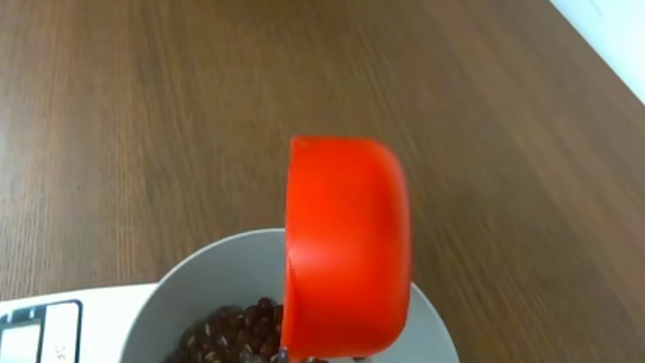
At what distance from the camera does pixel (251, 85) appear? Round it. 40 cm
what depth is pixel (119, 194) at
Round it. 31 cm
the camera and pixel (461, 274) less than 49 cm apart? Yep
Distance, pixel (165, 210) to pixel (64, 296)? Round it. 8 cm
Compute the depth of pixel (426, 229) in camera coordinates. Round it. 34 cm
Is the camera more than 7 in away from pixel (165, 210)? Yep
